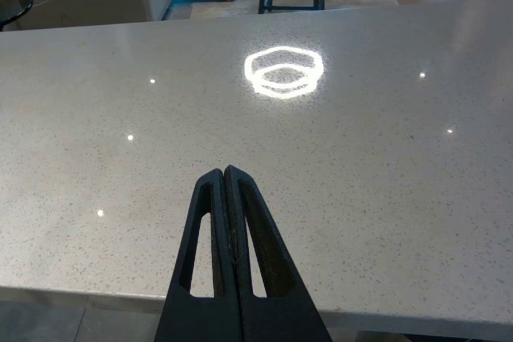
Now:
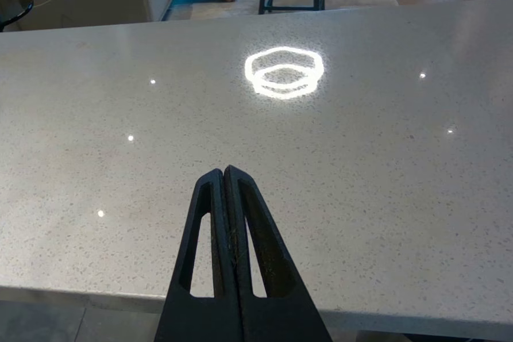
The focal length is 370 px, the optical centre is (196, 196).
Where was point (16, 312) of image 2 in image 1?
[16, 312]
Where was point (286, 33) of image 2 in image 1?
[286, 33]
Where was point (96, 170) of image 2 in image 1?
[96, 170]
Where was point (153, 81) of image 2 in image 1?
[152, 80]
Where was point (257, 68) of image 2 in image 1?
[256, 68]
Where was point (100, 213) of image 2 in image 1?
[99, 213]
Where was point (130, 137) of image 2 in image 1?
[129, 137]
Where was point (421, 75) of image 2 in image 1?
[422, 75]
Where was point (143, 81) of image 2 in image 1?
[143, 81]
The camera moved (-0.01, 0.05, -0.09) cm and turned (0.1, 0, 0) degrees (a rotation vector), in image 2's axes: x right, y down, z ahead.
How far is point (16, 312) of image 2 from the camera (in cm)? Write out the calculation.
Same point in image 1: (16, 312)
Lens distortion: small
With the camera's turn undone = (16, 312) rotated by (-0.1, 0, 0) degrees = (16, 313)
Parallax in y = 313 - 312 = 1 px, too small to triangulate
Depth by eye ~ 124.1 cm
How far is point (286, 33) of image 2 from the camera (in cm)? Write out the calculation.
Same point in image 1: (286, 33)
Lens distortion: small
With the camera's turn undone = (286, 33) rotated by (-0.1, 0, 0) degrees = (286, 34)
Parallax in y = 34 - 33 = 1 px, too small to triangulate
Depth by eye ~ 64.7 cm
